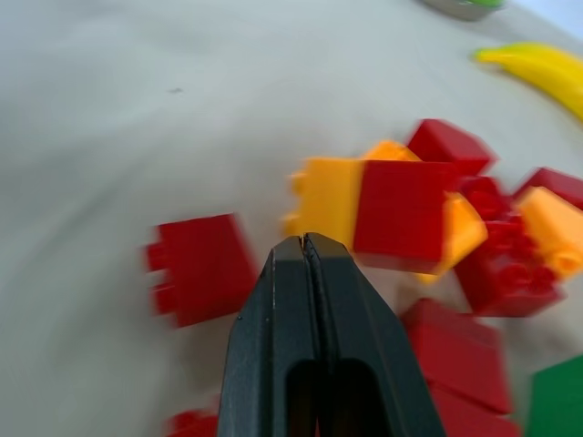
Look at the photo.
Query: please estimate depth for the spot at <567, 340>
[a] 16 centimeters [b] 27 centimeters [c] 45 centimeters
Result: [a] 16 centimeters
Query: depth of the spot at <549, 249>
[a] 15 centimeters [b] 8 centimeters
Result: [a] 15 centimeters
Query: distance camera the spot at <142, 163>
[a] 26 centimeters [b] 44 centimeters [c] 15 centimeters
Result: [c] 15 centimeters
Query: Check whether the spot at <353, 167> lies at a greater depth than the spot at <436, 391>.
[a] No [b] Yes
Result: [b] Yes
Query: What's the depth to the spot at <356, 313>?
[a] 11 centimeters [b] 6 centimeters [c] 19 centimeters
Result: [b] 6 centimeters
